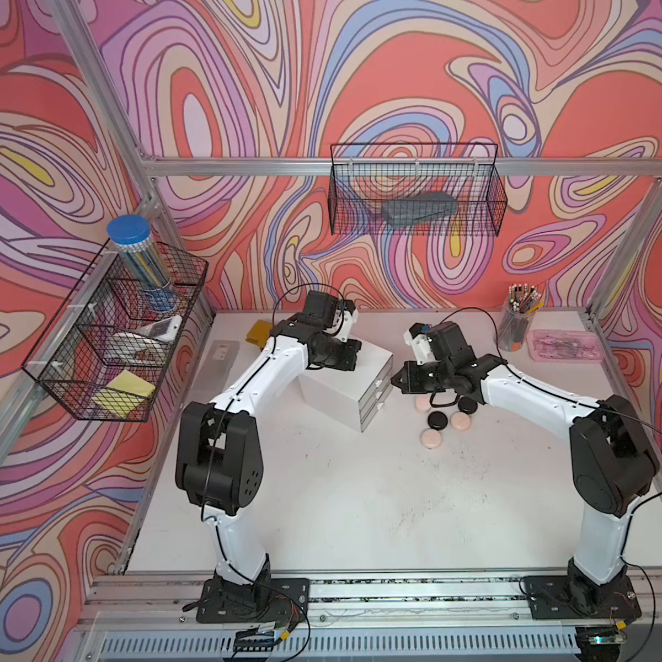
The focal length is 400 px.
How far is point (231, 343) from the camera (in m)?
1.117
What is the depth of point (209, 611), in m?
0.732
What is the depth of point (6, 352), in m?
0.599
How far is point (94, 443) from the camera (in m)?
0.786
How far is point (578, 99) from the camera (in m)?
0.829
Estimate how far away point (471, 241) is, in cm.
109.9
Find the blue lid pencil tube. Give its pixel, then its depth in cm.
(133, 235), 71.0 cm
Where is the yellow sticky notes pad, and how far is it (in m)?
(121, 396), 0.644 m
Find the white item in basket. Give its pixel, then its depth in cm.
(165, 329), 74.3 cm
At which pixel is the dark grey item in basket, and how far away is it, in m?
(437, 204), 0.895 m
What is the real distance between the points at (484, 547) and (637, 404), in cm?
58.6
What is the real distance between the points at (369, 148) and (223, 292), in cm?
60.6
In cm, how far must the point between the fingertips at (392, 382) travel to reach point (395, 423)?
12.9
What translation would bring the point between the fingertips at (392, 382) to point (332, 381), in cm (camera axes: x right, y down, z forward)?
-13.2, -0.3, -1.8
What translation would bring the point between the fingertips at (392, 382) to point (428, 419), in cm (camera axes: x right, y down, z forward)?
9.0, 9.7, 7.2
